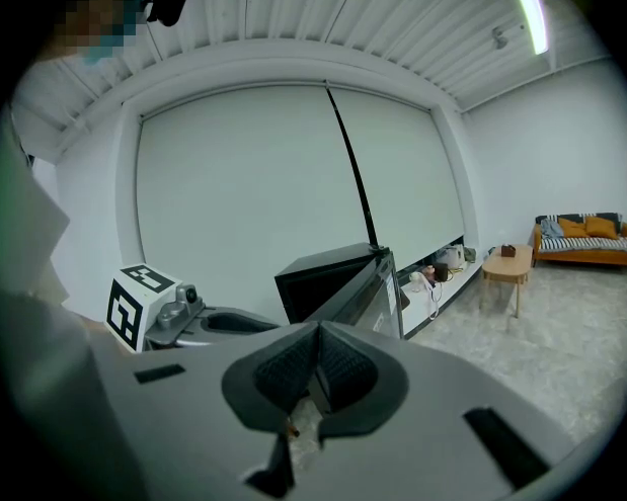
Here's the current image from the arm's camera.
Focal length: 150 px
the surface at column 266, row 192 distance from lens	1.020 metres
the surface at column 451, row 340 distance from lens	0.963 metres
the surface at column 410, row 187 distance from lens	1.364 metres
the surface at column 394, row 164 distance from lens	1.298 metres
the surface at column 451, row 296 distance from lens	1.342 metres
